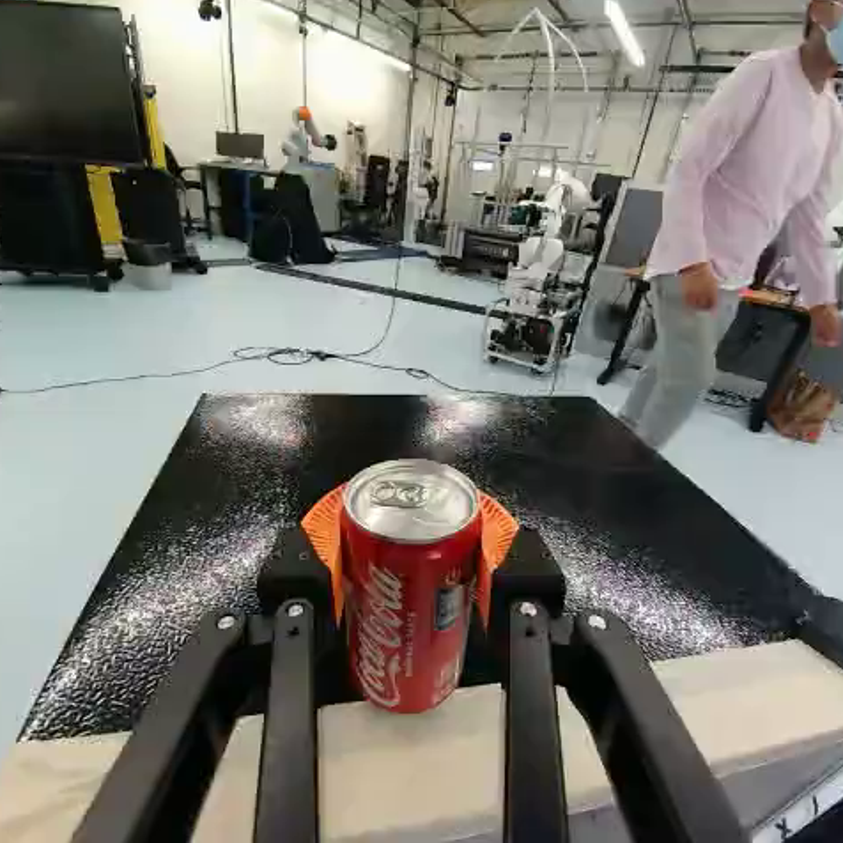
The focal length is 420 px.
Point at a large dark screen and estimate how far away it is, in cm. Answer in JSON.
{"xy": [0, 84], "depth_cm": 255.1}
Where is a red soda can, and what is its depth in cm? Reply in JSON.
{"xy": [413, 595], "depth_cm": 16.2}
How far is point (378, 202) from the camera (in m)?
6.97
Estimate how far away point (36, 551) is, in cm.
118.3
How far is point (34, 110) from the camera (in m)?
2.63
